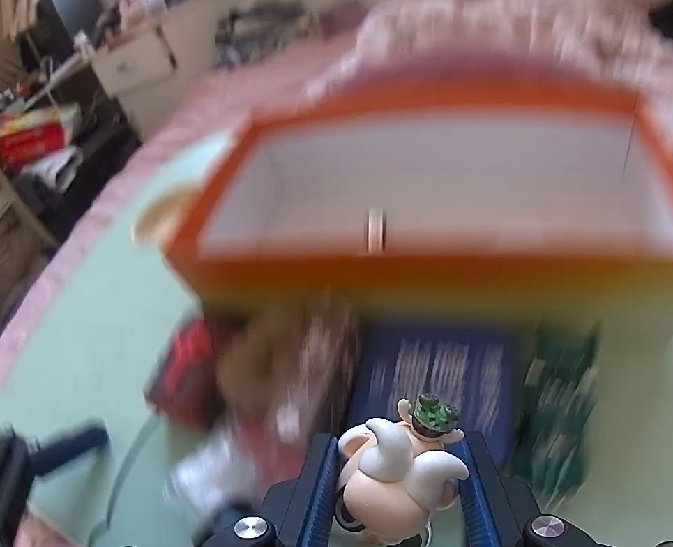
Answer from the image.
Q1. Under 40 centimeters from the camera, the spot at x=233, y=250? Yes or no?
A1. yes

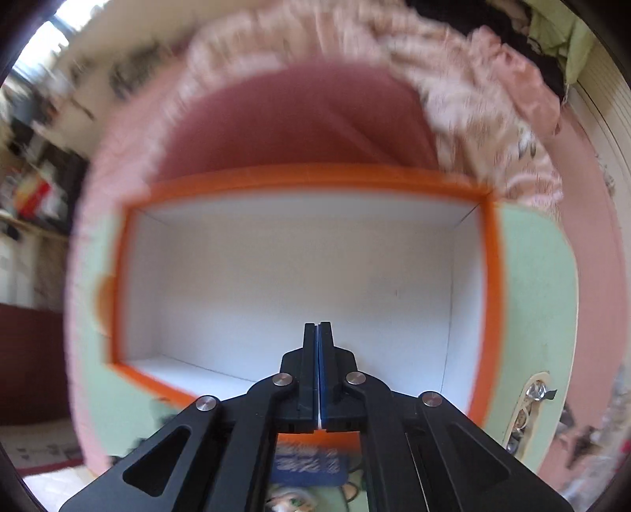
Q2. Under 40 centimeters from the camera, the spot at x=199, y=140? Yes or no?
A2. yes

